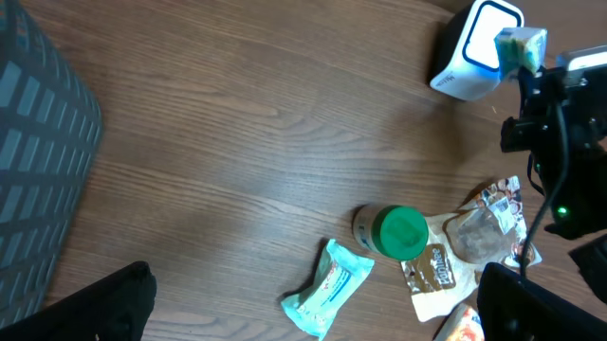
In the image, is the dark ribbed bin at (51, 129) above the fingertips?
yep
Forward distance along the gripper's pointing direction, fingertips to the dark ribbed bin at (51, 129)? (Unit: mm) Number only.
169
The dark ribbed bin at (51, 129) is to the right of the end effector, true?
nope
